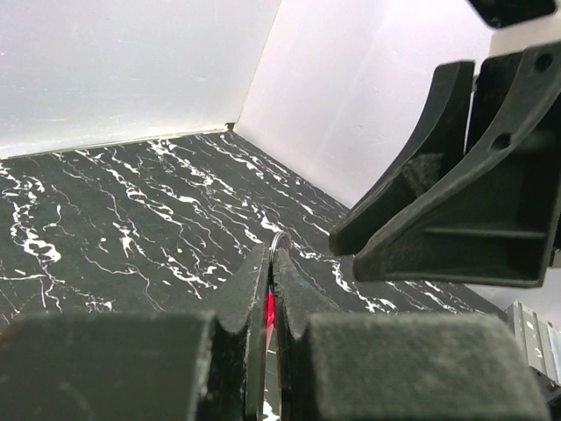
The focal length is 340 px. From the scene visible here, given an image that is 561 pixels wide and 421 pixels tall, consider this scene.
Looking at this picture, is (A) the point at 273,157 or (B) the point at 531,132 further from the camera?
(A) the point at 273,157

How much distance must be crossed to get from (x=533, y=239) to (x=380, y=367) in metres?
0.156

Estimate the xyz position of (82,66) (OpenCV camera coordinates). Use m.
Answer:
(-0.285, -0.219, 0.508)

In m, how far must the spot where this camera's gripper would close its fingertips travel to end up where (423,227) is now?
0.069

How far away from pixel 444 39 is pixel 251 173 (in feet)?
1.432

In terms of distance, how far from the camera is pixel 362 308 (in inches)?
19.23

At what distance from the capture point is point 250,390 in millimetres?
63

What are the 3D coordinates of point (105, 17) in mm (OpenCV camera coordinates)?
(-246, -285, 497)

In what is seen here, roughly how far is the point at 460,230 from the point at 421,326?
0.137 metres

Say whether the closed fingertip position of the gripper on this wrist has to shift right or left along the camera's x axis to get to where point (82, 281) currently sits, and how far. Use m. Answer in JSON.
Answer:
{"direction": "left", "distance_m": 0.195}

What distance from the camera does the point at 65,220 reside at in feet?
1.339

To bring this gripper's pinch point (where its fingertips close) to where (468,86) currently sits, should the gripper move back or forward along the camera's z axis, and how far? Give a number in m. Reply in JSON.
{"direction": "forward", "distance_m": 0.030}

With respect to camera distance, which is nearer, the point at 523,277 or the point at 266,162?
the point at 523,277

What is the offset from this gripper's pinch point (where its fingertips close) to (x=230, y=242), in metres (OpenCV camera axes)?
(-0.060, 0.024, 0.346)

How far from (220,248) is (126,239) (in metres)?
0.121

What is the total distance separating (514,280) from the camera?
0.151 metres

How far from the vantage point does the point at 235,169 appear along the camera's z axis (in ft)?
2.258

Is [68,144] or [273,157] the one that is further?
[273,157]

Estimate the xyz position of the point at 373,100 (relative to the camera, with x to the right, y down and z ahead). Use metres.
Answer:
(0.207, -0.233, 0.711)

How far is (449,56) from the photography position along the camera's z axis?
0.623 m

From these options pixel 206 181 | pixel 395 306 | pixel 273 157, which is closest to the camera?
pixel 395 306

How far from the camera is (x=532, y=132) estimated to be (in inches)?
5.42

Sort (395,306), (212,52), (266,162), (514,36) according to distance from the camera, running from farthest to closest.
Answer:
(266,162), (212,52), (395,306), (514,36)

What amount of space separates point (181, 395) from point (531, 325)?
31.21 inches

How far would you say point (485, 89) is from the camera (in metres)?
0.176

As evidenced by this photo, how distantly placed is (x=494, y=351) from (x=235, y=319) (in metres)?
0.050

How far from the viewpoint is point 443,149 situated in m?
0.184
